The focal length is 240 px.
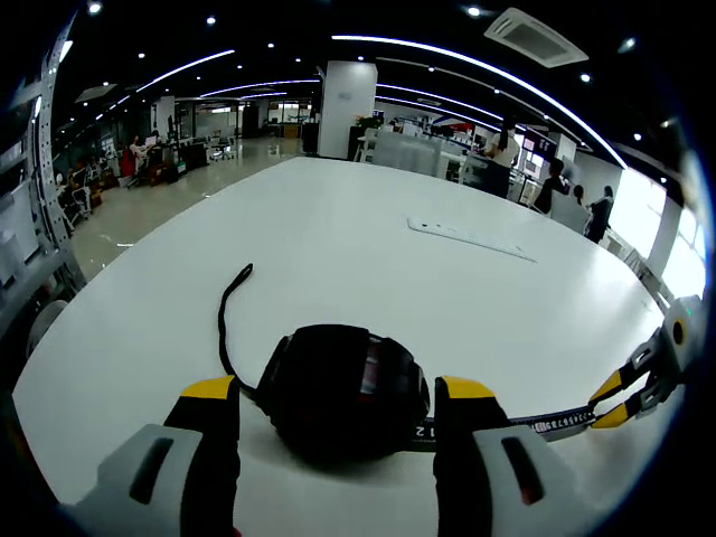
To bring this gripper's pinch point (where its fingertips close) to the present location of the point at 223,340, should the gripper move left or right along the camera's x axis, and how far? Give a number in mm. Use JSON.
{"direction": "left", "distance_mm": 109}

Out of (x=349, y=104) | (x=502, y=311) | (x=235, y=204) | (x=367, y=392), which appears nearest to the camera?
(x=367, y=392)

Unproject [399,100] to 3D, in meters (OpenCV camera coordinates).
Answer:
(1.297, -4.366, 4.687)

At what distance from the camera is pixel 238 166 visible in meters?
3.669

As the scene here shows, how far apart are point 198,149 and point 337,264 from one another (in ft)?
16.500

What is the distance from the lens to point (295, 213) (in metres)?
0.407

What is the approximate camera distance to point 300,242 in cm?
32.4

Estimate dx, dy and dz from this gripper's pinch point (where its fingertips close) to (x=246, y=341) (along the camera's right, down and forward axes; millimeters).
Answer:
(-90, 0, 67)

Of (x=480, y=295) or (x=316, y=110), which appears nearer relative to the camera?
(x=480, y=295)

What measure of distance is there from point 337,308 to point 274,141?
236.16 inches

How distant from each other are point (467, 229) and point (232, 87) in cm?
691.7

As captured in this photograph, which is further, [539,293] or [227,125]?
[227,125]

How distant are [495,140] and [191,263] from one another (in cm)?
320.9

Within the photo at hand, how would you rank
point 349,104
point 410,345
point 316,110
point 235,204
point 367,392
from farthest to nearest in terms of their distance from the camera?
1. point 316,110
2. point 349,104
3. point 235,204
4. point 410,345
5. point 367,392

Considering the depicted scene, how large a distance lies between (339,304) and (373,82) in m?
5.554

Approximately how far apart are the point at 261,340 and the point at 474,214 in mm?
588

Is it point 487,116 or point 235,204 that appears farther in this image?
point 487,116

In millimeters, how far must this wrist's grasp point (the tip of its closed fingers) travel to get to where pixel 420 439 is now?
68

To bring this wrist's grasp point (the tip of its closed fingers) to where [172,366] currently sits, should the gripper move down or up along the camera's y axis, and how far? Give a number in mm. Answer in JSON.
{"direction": "down", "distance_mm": 19}

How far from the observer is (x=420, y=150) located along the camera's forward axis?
1345 millimetres

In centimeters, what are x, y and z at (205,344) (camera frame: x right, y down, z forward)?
(-12.4, 6.1, 17.1)

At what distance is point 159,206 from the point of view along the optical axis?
215.0cm

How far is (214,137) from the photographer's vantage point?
4242 mm

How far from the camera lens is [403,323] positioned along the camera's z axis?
0.723 feet

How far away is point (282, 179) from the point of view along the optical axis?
0.592 m

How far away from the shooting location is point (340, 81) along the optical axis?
3874 mm

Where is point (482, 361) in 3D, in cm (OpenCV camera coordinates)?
(12.7, 8.4, 18.6)
